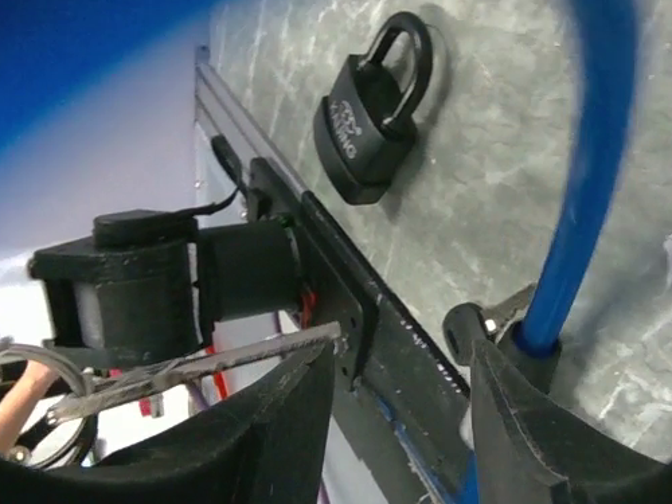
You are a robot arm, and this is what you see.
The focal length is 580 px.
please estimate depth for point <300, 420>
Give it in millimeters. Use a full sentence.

Along the camera's viewing axis, point <300, 420> is 107 millimeters out.

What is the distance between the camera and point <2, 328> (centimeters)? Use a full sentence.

Point <2, 328> lies at roughly 36 centimeters from the camera.

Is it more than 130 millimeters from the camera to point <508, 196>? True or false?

true

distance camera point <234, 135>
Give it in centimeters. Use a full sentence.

Point <234, 135> is at a depth of 53 centimeters.

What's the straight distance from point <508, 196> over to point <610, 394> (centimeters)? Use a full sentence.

Point <610, 394> lies at a distance from point <508, 196> of about 8 centimeters.

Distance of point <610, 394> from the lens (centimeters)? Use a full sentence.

Point <610, 394> sits 18 centimeters from the camera.

